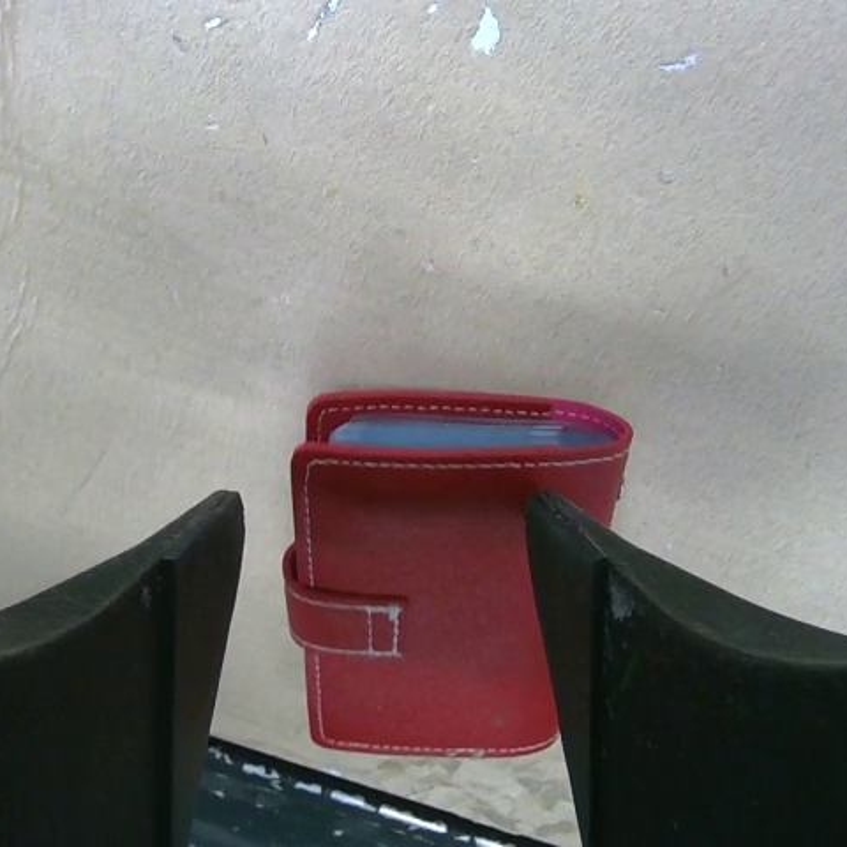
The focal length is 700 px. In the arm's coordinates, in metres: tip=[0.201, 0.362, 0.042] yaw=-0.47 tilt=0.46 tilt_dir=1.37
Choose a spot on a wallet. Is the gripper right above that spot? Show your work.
Wallet: pixel (406, 574)
Where the gripper would land: (385, 500)
Offset right in the picture ~ 0.004 m
Offset up in the picture ~ -0.021 m
Picture right, in the arm's axes = (cos(yaw), sin(yaw)) = (cos(-0.47), sin(-0.47)) = (0.892, -0.453)
Picture up, in the arm's axes = (-sin(yaw), cos(yaw)) = (0.453, 0.892)
Move = offset right * picture right + offset up * picture up = 0.004 * (0.892, -0.453) + (-0.021) * (0.453, 0.892) = (-0.006, -0.021) m
Target = tip + move = (0.201, 0.362) + (-0.006, -0.021) = (0.195, 0.341) m
Length of the move = sqrt((-0.006)**2 + (-0.021)**2) = 0.022 m
Lined up (within 0.02 m)? 0.022 >= 0.02, so no
